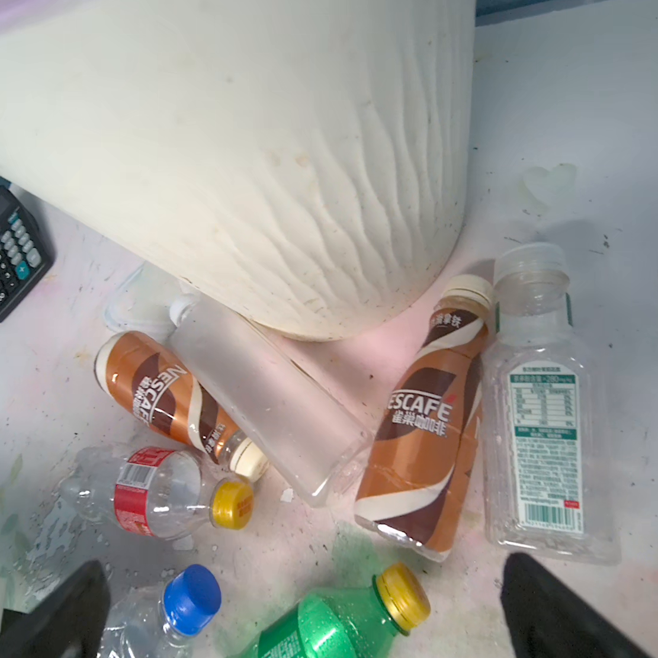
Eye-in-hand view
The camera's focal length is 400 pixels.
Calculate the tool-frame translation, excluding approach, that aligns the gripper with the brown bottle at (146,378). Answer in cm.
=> Left: 11.9 centimetres, down: 7.6 centimetres
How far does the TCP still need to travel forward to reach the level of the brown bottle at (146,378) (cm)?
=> 21.5 centimetres
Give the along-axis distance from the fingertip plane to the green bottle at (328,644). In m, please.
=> 0.065 metres
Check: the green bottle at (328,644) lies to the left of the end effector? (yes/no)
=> No
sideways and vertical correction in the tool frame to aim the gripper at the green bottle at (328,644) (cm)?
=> Right: 1.7 centimetres, down: 14.5 centimetres
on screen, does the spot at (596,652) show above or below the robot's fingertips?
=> Below
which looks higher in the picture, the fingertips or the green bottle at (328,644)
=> The fingertips
